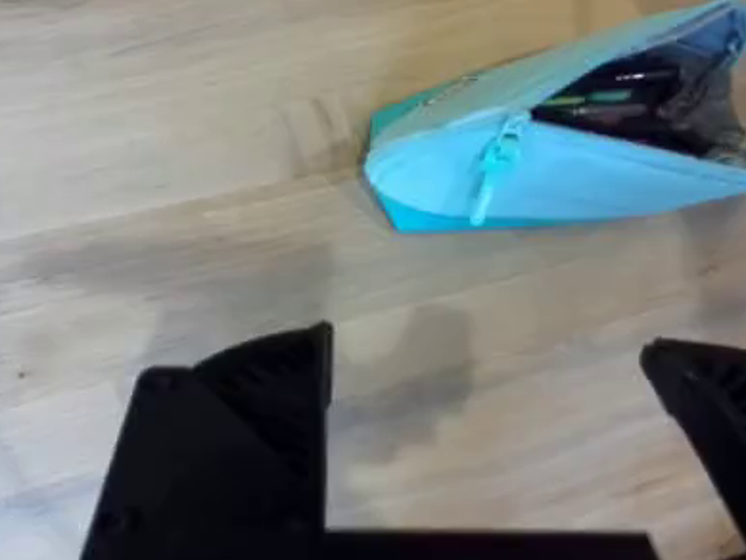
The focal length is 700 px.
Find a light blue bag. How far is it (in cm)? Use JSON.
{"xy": [474, 167], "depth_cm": 37.5}
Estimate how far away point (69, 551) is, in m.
0.39
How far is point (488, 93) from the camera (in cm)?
37.6
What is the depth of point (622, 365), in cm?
46.8
